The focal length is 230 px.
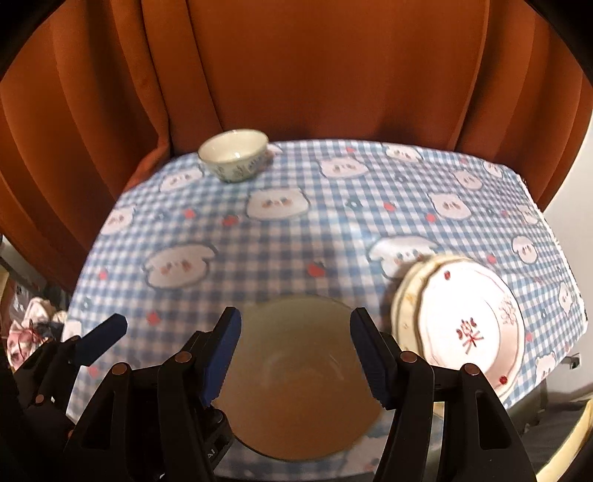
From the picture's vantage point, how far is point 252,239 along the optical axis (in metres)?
0.321

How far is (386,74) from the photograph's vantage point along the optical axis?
13.25 inches

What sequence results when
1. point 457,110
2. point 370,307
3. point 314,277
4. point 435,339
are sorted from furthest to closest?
point 457,110, point 314,277, point 370,307, point 435,339

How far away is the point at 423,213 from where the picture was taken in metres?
0.351

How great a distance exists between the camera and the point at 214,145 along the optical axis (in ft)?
1.245

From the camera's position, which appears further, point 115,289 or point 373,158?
point 373,158

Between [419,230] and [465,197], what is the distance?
7.82 inches

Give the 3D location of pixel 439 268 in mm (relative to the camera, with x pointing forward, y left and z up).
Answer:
(230, -170, -17)

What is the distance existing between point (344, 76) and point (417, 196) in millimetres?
285

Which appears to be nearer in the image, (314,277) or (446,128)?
(314,277)

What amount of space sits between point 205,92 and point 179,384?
483mm

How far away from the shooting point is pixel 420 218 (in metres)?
0.344

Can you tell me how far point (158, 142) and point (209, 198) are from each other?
0.207 meters

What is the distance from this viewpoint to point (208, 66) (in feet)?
0.991

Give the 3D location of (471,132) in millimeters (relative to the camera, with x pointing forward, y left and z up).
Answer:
(423, -491, 340)

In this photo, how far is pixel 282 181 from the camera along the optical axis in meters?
0.399

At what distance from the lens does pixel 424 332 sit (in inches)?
7.45

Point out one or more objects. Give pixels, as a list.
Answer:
- large pale bowl (296, 377)
